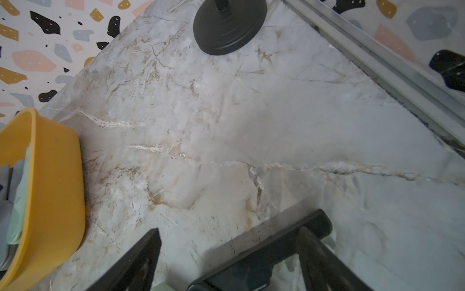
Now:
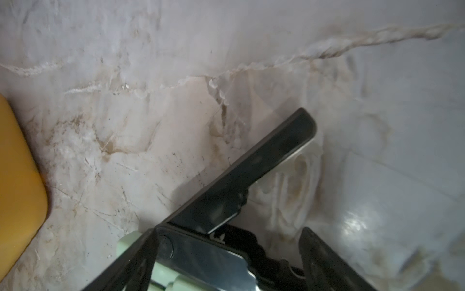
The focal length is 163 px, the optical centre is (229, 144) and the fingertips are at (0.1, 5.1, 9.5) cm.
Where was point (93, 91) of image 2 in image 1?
[155, 151]
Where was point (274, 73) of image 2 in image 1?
[300, 174]
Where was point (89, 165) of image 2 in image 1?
[133, 210]
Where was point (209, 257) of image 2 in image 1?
out of view
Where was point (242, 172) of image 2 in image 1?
[273, 249]
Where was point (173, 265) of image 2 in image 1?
out of view
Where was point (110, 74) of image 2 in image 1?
[172, 143]
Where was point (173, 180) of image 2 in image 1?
[207, 240]
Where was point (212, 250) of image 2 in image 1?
out of view
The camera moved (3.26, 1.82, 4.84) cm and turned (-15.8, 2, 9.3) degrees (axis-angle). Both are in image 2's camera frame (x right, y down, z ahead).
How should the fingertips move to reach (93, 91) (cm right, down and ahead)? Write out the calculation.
In image 1: (155, 151)
Lens distortion: small
Corrected for the turn = (155, 151) rotated by (15.8, -2, -9.3) degrees = (145, 118)
Shift in x = 145 − 93 = 52 px
Pixels from centre = 145 − 229 = -84 px
Depth = (focal length × move right − pixels from centre × move ahead) / shift = (163 × 3.26 − (-84) × 4.84) / 52 = (531.38 − (-406.56)) / 52 = 937.94 / 52 = 18.0 cm
Right of the camera ≈ -15.0 cm
Down from the camera ≈ -5.5 cm
Offset = (right, down, depth) − fingertips = (-15.0, -5.5, 18.0) − (0.1, 5.1, 9.5) = (-15.1, -10.6, 8.5) cm
Between the fingers? no
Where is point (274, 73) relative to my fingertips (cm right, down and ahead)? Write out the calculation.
In image 1: (300, 174)
Lens distortion: small, but non-square pixels can throw off triangulation
Estimated depth ≈ 11.3 cm
Right of the camera ≈ 3.1 cm
Down from the camera ≈ -4.6 cm
Offset = (right, down, depth) − fingertips = (3.1, -4.6, 11.3) − (0.1, 5.1, 9.5) = (3.0, -9.7, 1.8) cm
Between the fingers? no
